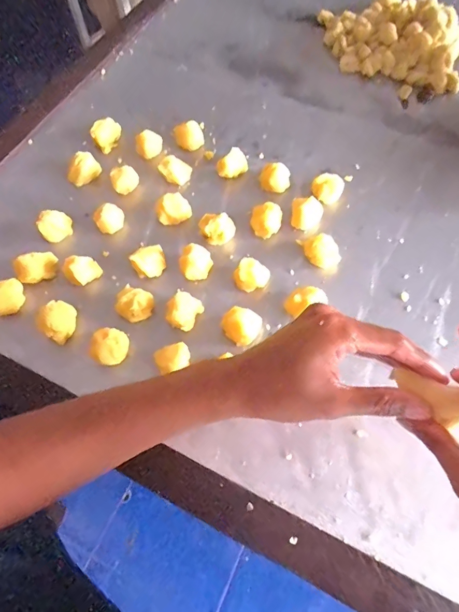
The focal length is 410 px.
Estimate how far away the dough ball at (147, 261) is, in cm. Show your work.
Opposite edges: (129, 261), (166, 261)
Actual size ≈ 3.7 cm
Size in the image = 166 − 129 = 37 px
Depth = focal length × actual size ÷ size in the image = 410 × 3.7 ÷ 37 = 41.0 cm
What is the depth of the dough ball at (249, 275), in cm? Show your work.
Opposite edges: (233, 275), (270, 275)
Actual size ≈ 3.7 cm
Size in the image = 270 − 233 = 37 px
Depth = focal length × actual size ÷ size in the image = 410 × 3.7 ÷ 37 = 41.0 cm
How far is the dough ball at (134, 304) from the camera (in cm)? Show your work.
Opposite edges: (115, 304), (154, 304)
Actual size ≈ 3.8 cm
Size in the image = 154 − 115 = 39 px
Depth = focal length × actual size ÷ size in the image = 410 × 3.8 ÷ 39 = 39.9 cm
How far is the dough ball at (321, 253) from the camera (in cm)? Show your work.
Opposite edges: (303, 251), (339, 251)
Actual size ≈ 3.8 cm
Size in the image = 339 − 303 = 36 px
Depth = focal length × actual size ÷ size in the image = 410 × 3.8 ÷ 36 = 43.3 cm
